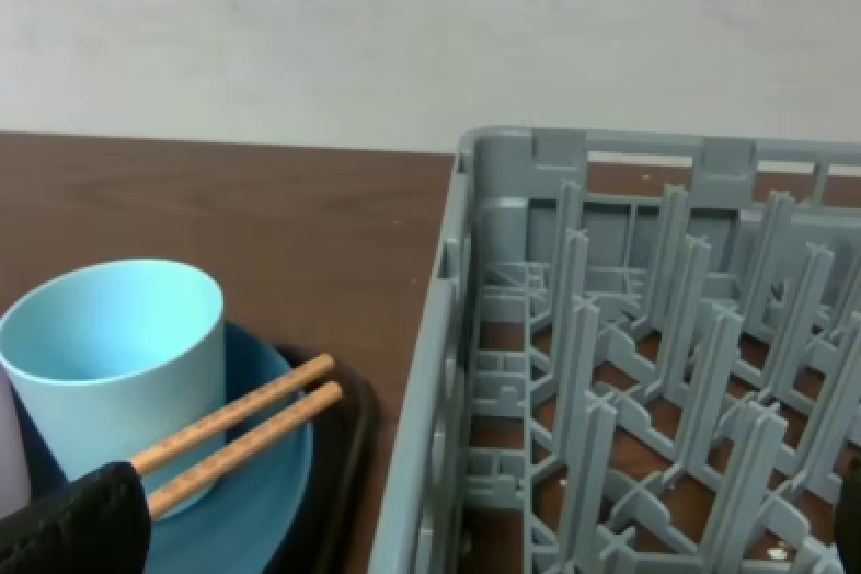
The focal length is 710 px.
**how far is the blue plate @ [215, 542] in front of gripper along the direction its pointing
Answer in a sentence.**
The along-axis distance from the fingertips to the blue plate @ [215, 542] works out to 130 millimetres.

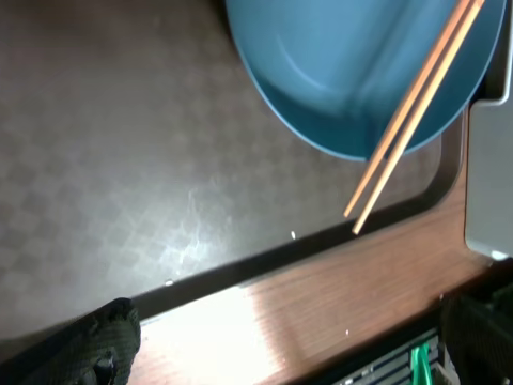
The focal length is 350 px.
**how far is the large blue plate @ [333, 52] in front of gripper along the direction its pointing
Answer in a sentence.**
The along-axis distance from the fingertips to the large blue plate @ [333, 52] works out to 195 millimetres.

